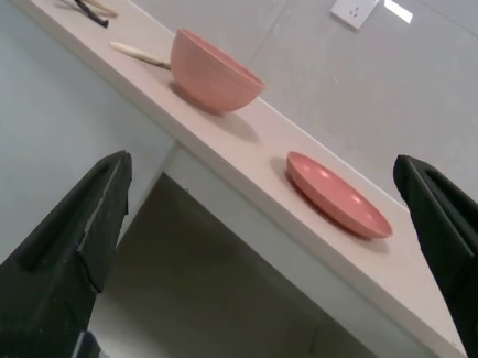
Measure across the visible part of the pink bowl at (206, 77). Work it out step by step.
Actual span ≈ 12.5 cm
Edge pixels: (171, 54), (246, 104)
Span in pixels = sqrt((246 - 171)^2 + (104 - 54)^2) = 90 px
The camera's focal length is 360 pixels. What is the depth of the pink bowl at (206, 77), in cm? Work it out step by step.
Depth = focal length * actual span / span in pixels = 360 * 12.5 / 90 = 50.0 cm
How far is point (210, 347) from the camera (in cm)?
71.5
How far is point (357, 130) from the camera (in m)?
0.921
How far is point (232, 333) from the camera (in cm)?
77.2
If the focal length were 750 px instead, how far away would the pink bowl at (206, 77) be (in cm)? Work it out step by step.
Depth = focal length * actual span / span in pixels = 750 * 12.5 / 90 = 104.2 cm
